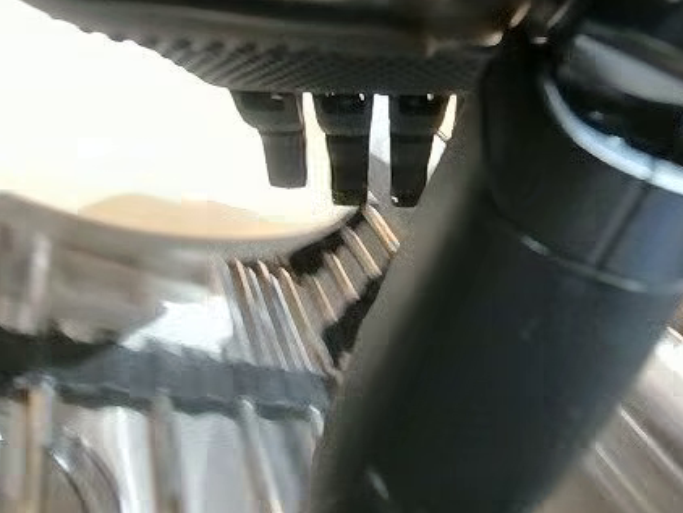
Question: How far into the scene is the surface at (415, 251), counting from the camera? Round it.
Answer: ~6 cm

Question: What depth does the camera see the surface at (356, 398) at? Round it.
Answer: ~7 cm

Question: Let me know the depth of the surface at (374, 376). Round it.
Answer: ~7 cm

